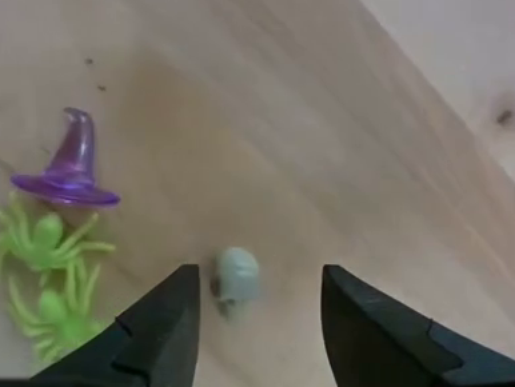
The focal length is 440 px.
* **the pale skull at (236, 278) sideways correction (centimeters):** 0.9 left
